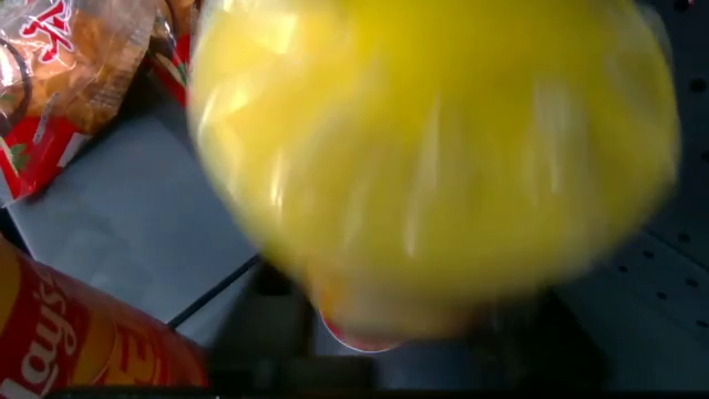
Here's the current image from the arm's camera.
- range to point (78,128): 29.1 centimeters
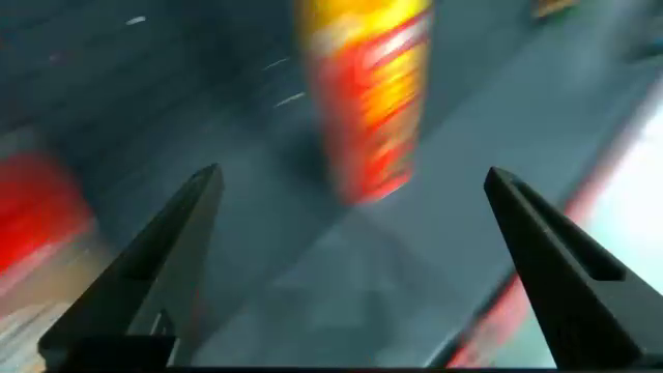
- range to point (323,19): 19.5 centimeters
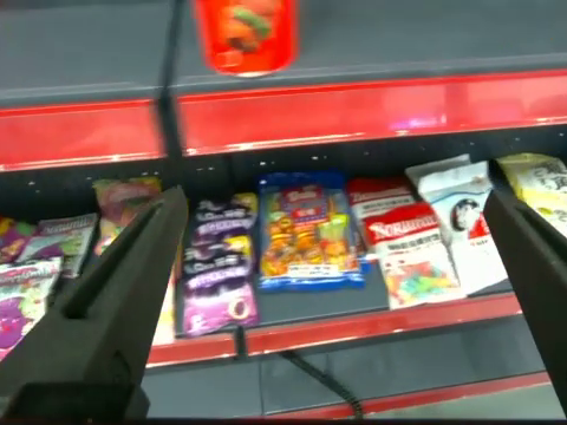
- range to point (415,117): 27.4 centimeters
